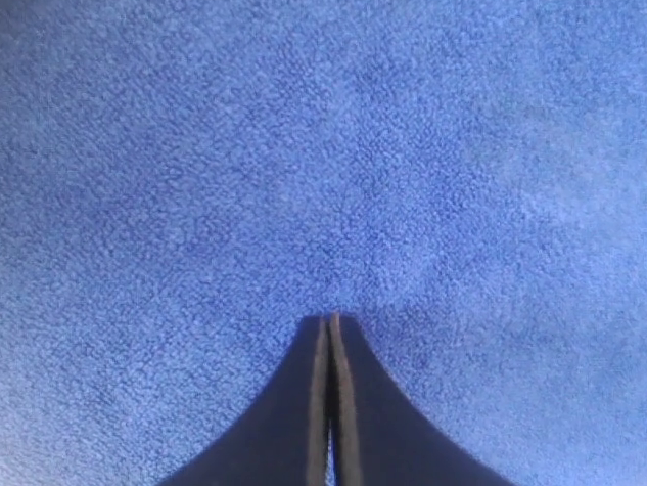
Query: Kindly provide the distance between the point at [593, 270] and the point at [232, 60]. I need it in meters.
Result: 0.094
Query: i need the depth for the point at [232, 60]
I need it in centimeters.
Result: 9.7
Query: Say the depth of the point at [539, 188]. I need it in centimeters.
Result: 11.3
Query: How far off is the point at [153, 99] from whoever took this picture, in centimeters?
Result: 9.6
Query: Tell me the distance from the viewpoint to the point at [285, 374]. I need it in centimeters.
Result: 9.0
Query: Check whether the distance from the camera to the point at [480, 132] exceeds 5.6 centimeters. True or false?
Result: true
